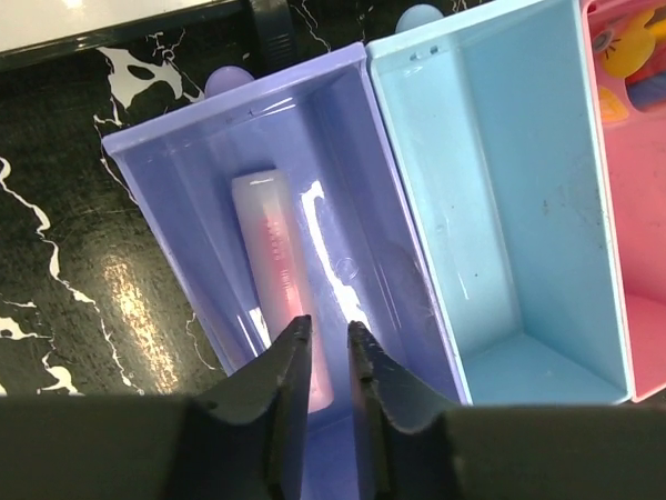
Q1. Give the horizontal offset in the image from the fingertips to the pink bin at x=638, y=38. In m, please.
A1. right 0.102

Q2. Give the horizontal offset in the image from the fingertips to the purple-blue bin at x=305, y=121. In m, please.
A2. left 0.012

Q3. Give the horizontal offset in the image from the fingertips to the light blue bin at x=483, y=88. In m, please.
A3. right 0.069

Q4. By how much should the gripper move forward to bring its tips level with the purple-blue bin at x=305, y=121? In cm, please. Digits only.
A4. 9.2

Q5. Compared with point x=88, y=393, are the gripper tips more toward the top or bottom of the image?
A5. top

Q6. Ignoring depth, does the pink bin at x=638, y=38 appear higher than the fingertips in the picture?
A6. yes

